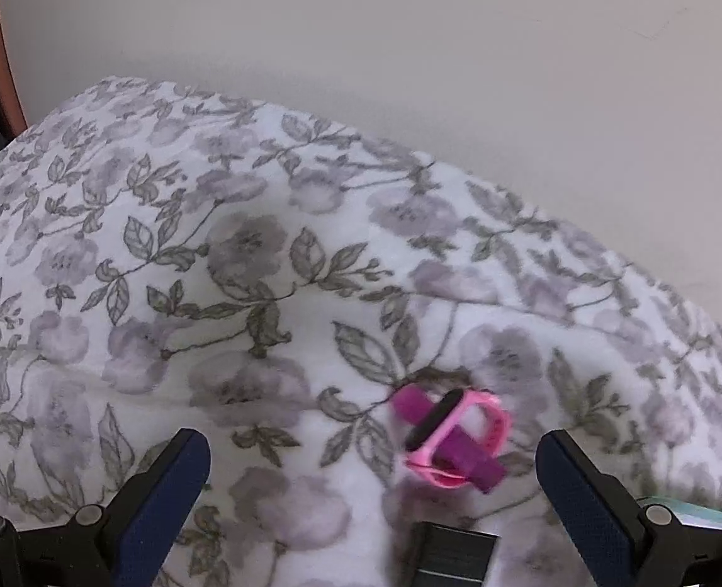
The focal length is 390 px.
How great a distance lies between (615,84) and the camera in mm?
244

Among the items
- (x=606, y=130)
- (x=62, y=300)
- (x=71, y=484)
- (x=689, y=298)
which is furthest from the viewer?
(x=689, y=298)

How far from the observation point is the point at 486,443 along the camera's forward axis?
210 mm

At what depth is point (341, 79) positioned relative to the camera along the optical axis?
0.376 meters

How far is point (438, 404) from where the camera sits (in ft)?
0.662

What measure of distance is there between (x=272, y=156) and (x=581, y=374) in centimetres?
33.0

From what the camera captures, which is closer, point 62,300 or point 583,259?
point 62,300

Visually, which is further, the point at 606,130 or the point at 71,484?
the point at 606,130

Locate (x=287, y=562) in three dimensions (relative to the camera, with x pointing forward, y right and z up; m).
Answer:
(0.168, -0.040, -0.143)

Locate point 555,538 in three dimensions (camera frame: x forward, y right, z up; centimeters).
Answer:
(18.1, 12.0, -14.9)

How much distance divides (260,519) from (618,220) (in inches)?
15.51

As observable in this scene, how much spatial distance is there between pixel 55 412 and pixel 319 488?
186 mm

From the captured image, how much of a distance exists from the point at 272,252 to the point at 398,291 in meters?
0.099

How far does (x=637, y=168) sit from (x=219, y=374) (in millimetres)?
387

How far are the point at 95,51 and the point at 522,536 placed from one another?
3.067 ft

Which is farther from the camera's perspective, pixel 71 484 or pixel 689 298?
pixel 689 298

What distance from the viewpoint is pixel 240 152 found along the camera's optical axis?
358mm

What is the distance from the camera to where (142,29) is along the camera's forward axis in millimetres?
438

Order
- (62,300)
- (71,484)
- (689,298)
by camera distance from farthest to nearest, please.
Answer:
(689,298)
(62,300)
(71,484)

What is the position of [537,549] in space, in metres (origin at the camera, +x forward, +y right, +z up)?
(0.177, 0.107, -0.152)

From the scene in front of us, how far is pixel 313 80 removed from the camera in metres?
0.393

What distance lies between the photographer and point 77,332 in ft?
0.756

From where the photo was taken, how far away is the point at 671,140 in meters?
0.243
